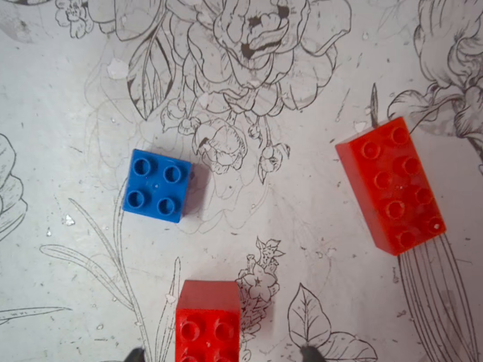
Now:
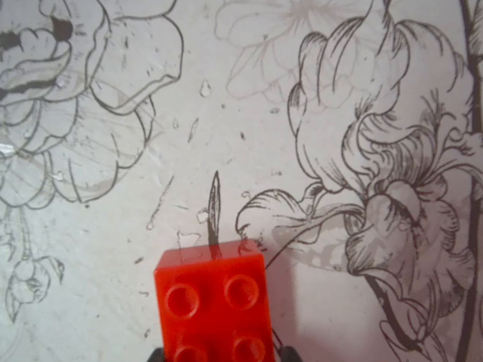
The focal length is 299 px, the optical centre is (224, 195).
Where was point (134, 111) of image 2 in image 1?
[325, 53]
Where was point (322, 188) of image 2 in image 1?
[438, 86]
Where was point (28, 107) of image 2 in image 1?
[266, 58]
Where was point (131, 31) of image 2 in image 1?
[321, 7]
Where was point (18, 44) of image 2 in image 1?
[260, 22]
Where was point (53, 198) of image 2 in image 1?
[282, 108]
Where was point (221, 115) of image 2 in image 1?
[375, 49]
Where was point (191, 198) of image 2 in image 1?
[360, 101]
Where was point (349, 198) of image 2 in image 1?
[454, 90]
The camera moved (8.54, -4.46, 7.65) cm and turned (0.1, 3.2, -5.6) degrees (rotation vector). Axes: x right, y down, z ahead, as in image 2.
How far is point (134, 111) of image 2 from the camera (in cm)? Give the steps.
Same point in image 1: (325, 53)
Lens distortion: small, but non-square pixels can throw off triangulation
Depth by eye ≈ 9.8 cm
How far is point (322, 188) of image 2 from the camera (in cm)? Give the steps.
Same point in image 1: (438, 86)
Lens distortion: small, but non-square pixels can throw off triangulation
Depth by eye ≈ 10.4 cm
